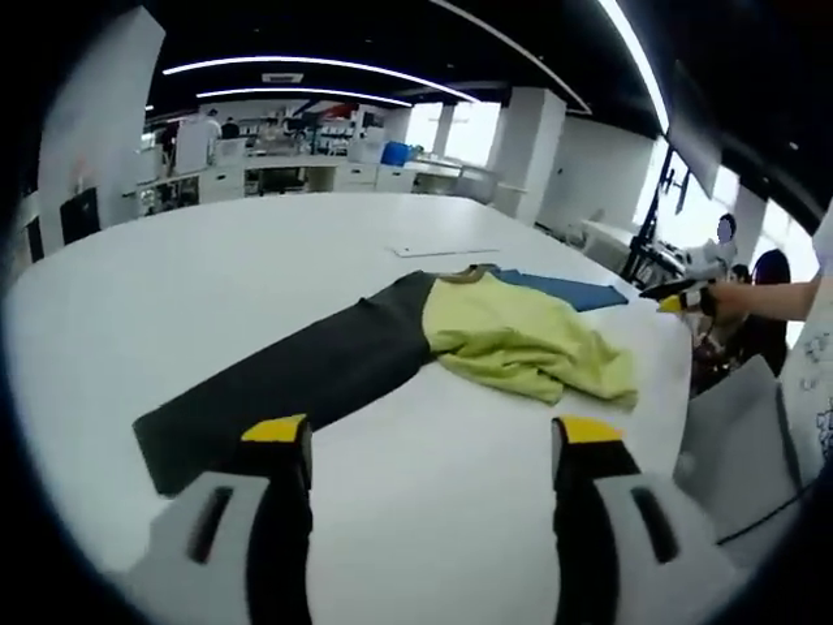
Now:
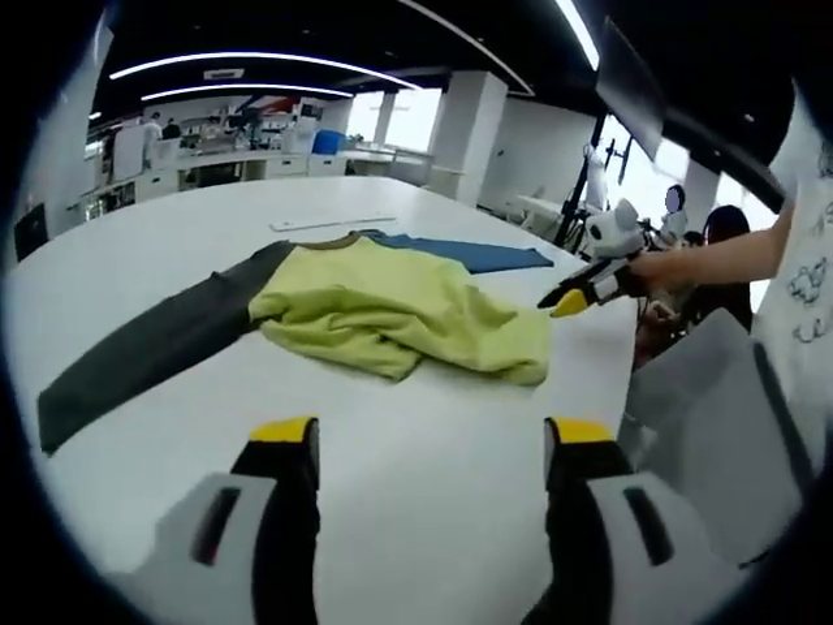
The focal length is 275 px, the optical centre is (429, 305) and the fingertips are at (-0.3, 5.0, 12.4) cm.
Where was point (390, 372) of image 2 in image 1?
[550, 399]
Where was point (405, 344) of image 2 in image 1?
[556, 377]
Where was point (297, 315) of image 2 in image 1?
[471, 350]
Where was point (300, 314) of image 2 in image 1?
[473, 349]
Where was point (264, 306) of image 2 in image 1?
[443, 341]
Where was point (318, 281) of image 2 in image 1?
[473, 319]
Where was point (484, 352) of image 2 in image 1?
[606, 383]
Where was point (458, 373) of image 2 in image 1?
[587, 398]
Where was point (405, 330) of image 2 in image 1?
[557, 366]
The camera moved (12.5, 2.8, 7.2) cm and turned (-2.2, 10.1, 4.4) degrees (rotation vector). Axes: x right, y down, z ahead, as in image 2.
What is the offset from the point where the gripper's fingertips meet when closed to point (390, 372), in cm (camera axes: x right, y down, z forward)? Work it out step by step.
Same point in image 1: (550, 399)
Lens distortion: too large to triangulate
Depth ≈ 22.4 cm
Right of the camera = (x − centre x) × depth ÷ focal length = (390 − 429) × 22.4 ÷ 275 = -3.2 cm
Down from the camera = (y − centre y) × depth ÷ focal length = (372 − 305) × 22.4 ÷ 275 = 5.5 cm
Offset = (right, down, depth) − fingertips = (-3.2, 5.5, 22.4) − (-0.3, 5.0, 12.4) = (-2.9, 0.5, 10.0) cm
Between the fingers? no
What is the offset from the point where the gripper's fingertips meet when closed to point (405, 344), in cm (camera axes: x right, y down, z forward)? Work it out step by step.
Same point in image 1: (556, 377)
Lens distortion: too large to triangulate
Depth ≈ 25.1 cm
Right of the camera = (x − centre x) × depth ÷ focal length = (405 − 429) × 25.1 ÷ 275 = -2.2 cm
Down from the camera = (y − centre y) × depth ÷ focal length = (344 − 305) × 25.1 ÷ 275 = 3.6 cm
Offset = (right, down, depth) − fingertips = (-2.2, 3.6, 25.1) − (-0.3, 5.0, 12.4) = (-1.9, -1.4, 12.7) cm
Between the fingers? no
